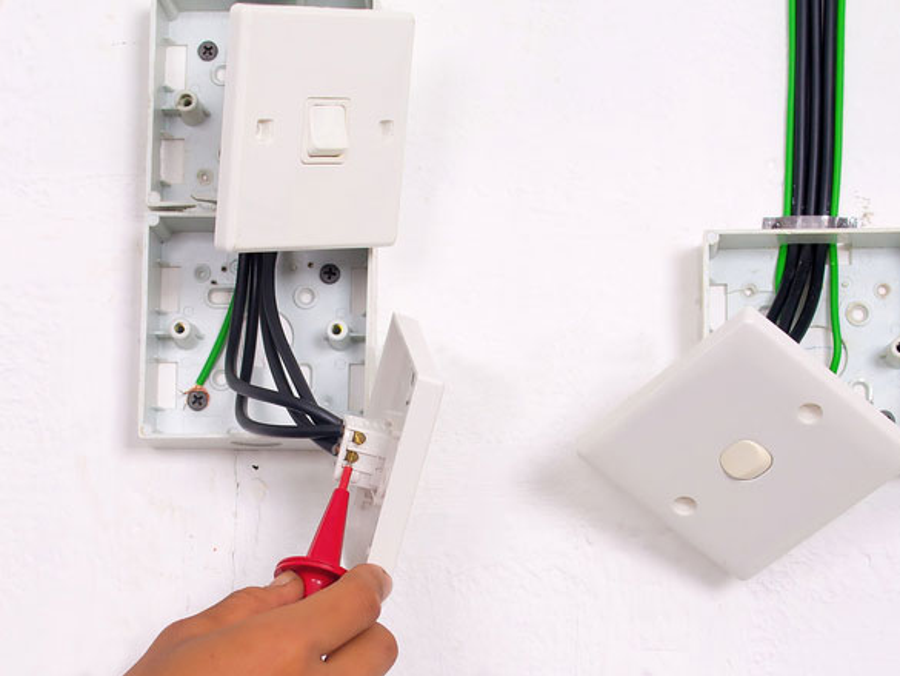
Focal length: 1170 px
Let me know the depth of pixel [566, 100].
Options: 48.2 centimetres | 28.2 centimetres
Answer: 48.2 centimetres
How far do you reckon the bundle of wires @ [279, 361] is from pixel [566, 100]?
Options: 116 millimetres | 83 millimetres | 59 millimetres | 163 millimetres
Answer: 163 millimetres
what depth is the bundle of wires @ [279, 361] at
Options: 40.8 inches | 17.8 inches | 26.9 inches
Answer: 17.8 inches
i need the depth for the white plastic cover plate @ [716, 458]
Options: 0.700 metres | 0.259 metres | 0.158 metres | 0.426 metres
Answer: 0.426 metres
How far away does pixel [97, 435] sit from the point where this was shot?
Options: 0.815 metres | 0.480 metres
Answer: 0.480 metres
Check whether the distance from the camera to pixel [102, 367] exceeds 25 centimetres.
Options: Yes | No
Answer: Yes
